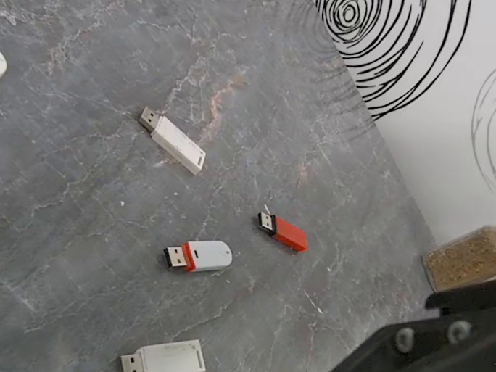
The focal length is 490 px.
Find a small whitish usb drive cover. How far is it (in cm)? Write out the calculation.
Pixel: (171, 140)
Endpoints: (141, 113), (202, 166)
Apparent size = sqrt((202 - 141)^2 + (166 - 113)^2) = 81 px
True size ≈ 5.4 cm
Distance from the camera = focal length * true size / apparent size = 490 * 5.4 / 81 = 32.7 cm
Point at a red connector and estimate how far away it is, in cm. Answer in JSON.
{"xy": [282, 230], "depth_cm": 39.2}
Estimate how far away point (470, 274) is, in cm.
56.9
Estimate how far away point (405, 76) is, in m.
0.69
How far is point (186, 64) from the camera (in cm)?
39.6
